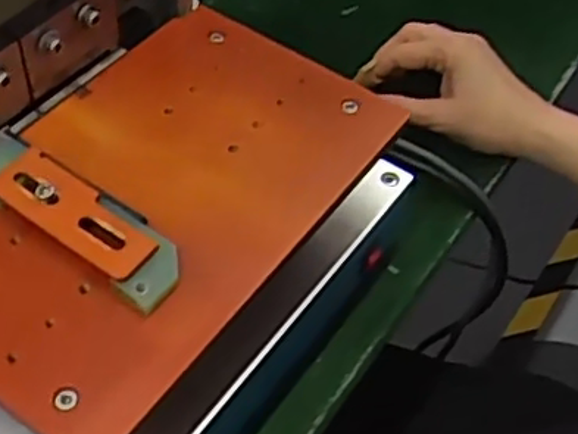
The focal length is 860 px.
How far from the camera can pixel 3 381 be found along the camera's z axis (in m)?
0.331

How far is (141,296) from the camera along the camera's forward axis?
34.8 centimetres

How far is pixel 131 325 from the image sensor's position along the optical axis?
349mm

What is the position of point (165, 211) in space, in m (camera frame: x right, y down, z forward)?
(-0.054, -0.003, 0.379)

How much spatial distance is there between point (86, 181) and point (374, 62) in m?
0.271

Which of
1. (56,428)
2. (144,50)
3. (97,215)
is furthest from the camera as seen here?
(144,50)

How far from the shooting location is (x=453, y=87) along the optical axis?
555mm

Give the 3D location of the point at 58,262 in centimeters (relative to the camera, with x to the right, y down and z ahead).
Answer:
(-9.6, 1.9, 35.9)

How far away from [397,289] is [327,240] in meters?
0.091

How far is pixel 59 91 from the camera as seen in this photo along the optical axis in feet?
1.385

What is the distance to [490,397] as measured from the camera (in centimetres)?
65.0

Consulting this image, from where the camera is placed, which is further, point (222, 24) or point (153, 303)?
point (222, 24)

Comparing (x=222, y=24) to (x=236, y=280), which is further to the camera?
(x=222, y=24)

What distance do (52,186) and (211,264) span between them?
0.076 meters

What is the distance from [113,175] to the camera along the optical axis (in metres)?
0.385

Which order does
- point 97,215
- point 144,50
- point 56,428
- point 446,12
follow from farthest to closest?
point 446,12
point 144,50
point 97,215
point 56,428

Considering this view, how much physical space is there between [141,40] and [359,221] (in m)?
0.150

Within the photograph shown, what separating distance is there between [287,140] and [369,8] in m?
0.289

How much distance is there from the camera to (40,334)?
34.4 cm

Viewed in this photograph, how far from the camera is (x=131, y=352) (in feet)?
1.124

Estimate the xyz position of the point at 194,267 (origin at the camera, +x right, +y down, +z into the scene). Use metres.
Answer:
(-0.040, 0.021, 0.368)

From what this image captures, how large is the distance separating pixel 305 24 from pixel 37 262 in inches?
14.10

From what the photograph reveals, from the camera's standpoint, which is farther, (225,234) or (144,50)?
(144,50)
